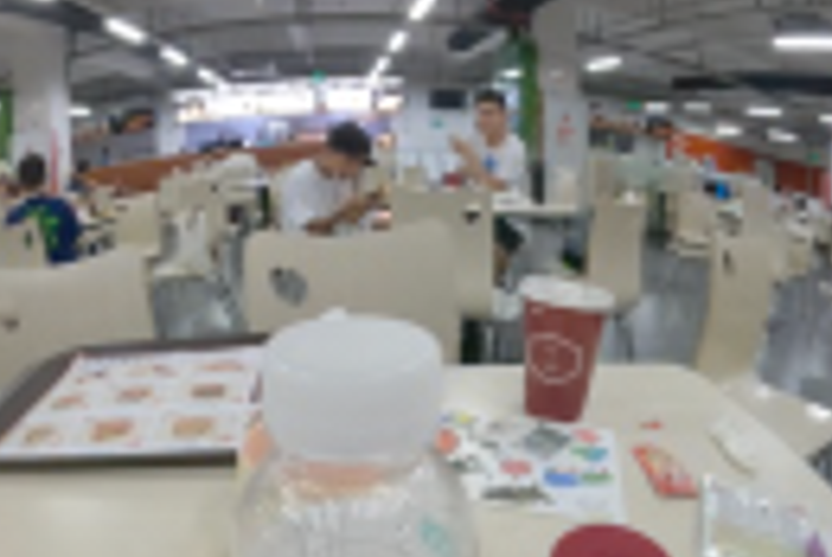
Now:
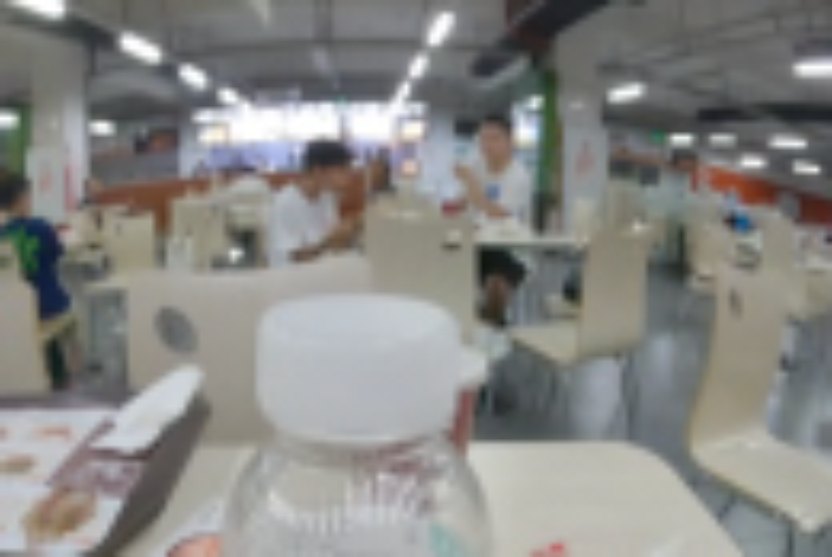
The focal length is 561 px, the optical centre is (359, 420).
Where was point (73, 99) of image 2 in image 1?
[55, 82]
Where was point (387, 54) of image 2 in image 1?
[363, 29]
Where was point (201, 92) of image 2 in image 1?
[181, 72]
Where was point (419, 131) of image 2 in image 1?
[394, 104]
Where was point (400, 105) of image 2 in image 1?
[375, 79]
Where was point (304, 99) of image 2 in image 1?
[279, 75]
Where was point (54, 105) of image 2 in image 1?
[36, 90]
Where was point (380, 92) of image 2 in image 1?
[356, 67]
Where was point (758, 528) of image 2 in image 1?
hidden
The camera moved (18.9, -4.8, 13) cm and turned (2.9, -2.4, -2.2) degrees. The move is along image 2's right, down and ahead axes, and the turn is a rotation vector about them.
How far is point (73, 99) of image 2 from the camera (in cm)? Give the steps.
Same point in image 1: (55, 82)
Lens distortion: too large to triangulate
Depth by eye ≈ 567.8 cm
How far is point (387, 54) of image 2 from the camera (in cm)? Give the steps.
Same point in image 1: (363, 29)
Lens distortion: too large to triangulate
Depth by eye ≈ 670.9 cm
